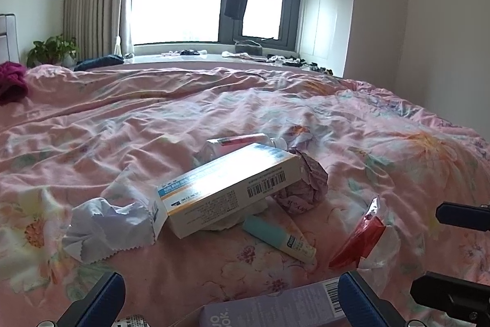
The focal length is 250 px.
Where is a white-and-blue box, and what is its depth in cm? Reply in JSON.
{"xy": [224, 188], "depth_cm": 19.8}
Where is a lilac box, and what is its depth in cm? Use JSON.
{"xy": [269, 319], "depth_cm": 16.6}
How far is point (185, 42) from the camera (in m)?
1.939
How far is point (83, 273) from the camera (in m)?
0.186
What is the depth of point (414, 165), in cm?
30.3
